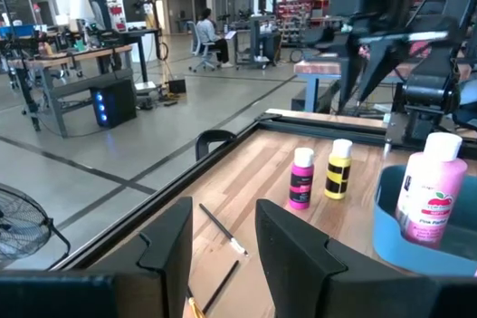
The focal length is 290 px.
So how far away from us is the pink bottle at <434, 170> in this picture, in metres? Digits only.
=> 0.299
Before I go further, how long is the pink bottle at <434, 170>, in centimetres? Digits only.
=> 12.8
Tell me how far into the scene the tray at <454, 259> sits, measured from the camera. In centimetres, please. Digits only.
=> 30.5
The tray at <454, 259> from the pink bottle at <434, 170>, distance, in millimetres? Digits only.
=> 97
